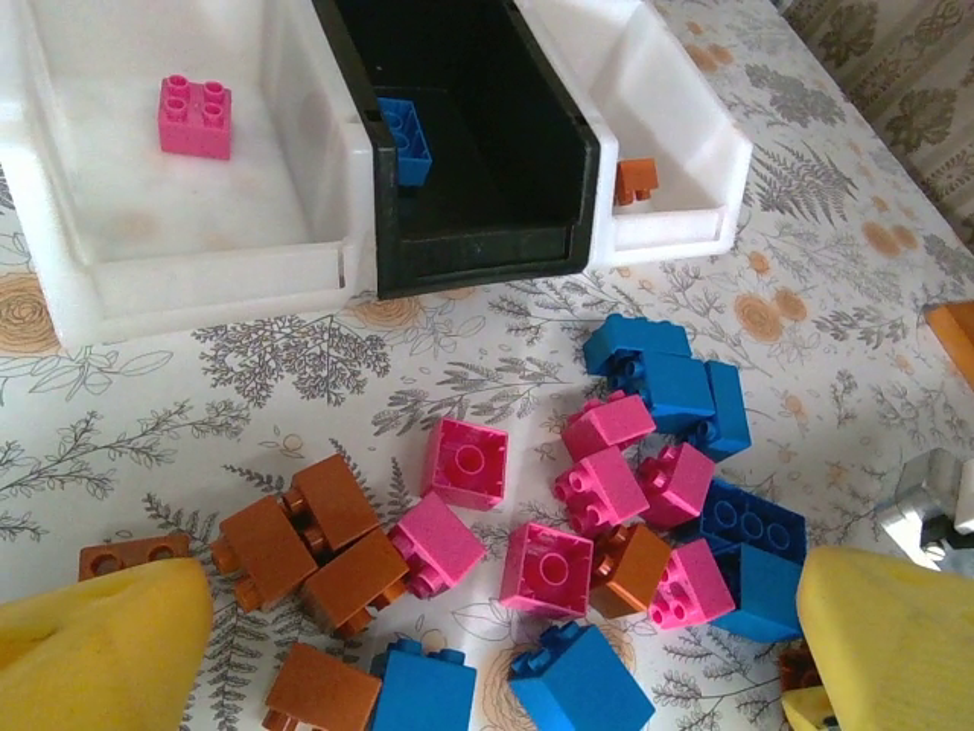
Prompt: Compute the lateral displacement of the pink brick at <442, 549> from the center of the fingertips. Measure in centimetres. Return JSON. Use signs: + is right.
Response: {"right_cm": -2.1}

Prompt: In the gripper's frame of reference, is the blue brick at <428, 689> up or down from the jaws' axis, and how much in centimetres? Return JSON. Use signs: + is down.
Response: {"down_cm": 11.1}

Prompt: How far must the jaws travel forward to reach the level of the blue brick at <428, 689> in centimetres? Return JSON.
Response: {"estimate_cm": 6.1}

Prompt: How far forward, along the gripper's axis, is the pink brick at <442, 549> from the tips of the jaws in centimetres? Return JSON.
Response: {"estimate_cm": 9.9}

